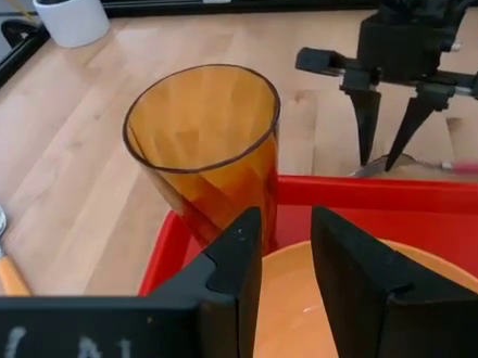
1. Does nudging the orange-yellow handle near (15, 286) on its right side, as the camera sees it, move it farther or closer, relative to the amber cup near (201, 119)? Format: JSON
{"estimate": "farther"}
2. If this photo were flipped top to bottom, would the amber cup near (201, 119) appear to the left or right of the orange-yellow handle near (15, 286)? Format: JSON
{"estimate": "right"}
